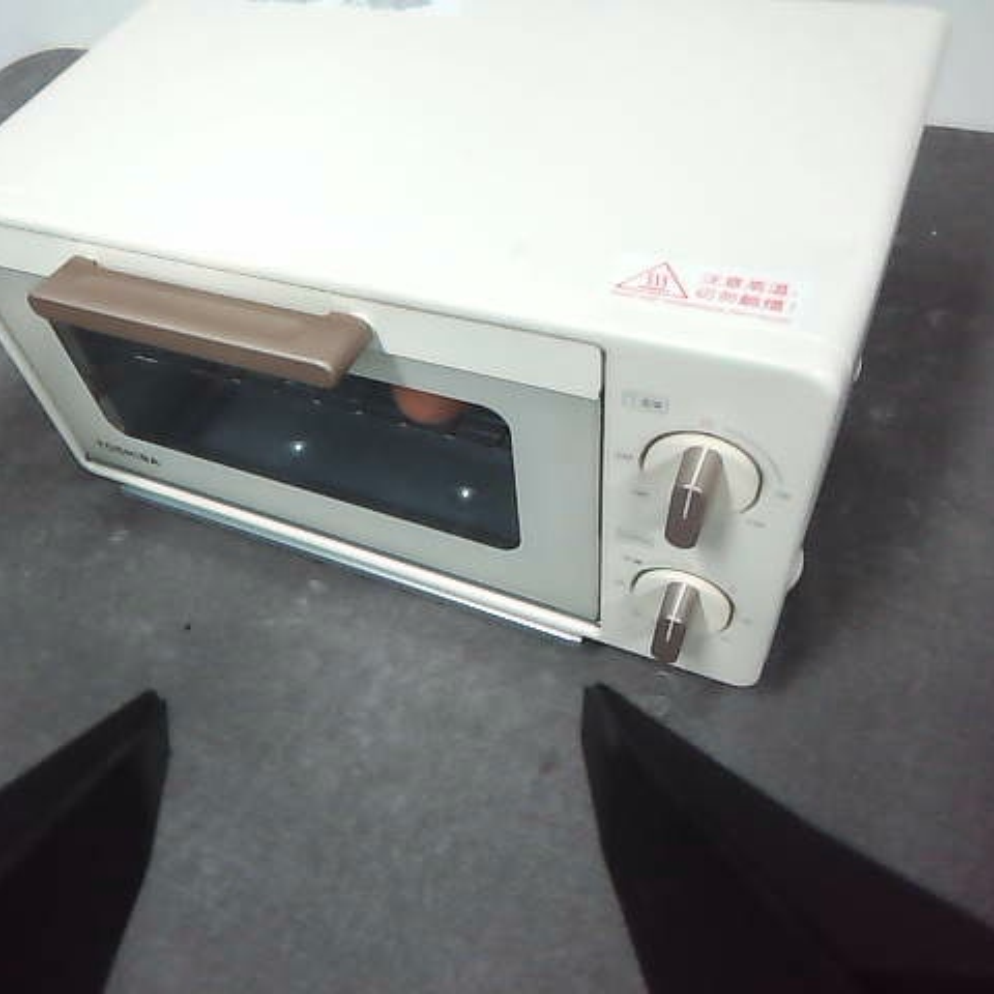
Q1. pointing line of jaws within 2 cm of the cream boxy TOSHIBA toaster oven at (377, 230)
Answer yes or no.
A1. No.

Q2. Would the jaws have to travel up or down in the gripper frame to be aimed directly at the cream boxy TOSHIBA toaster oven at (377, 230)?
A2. Up.

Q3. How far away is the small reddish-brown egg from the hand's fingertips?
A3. 24.5 cm.

